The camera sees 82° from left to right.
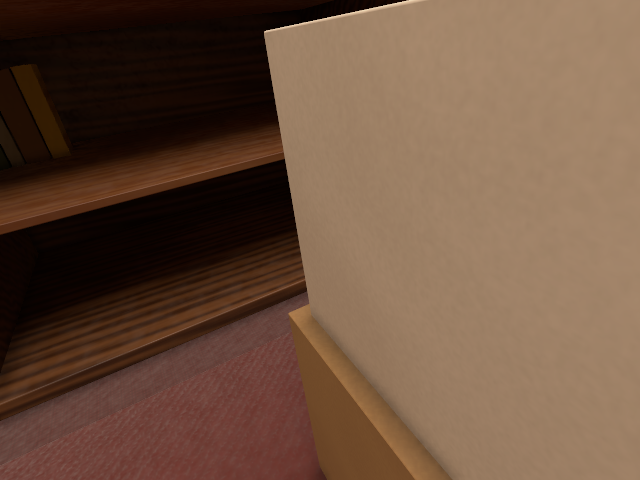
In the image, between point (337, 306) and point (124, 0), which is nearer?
point (337, 306)

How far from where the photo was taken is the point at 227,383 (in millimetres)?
916

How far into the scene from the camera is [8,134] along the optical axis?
1.199 m

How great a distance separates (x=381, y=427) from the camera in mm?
362

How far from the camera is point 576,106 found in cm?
13.5

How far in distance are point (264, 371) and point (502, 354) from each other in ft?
2.657

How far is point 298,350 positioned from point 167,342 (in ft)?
2.136

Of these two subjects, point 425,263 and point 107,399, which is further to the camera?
point 107,399

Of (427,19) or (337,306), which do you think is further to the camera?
(337,306)

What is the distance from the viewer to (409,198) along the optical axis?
23.9 cm

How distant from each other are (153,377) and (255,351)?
273 mm

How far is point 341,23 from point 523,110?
0.470ft

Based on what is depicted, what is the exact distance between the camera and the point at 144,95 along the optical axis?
5.205ft

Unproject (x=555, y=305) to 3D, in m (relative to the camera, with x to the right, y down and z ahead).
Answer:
(0.108, 0.030, 0.170)

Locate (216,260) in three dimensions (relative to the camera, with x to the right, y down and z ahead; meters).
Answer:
(-0.385, 0.076, 1.380)

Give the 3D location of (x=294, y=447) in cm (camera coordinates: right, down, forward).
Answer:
(-5.2, 42.1, 75.2)

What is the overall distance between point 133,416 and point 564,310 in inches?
37.91

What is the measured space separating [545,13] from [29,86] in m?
1.507

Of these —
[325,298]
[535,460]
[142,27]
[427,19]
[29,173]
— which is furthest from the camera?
[142,27]

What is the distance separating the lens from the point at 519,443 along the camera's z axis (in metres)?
0.223

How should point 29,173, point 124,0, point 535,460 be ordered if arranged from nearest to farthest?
point 535,460, point 124,0, point 29,173

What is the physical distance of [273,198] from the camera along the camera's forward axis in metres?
1.859

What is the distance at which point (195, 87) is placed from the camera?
166.9 cm
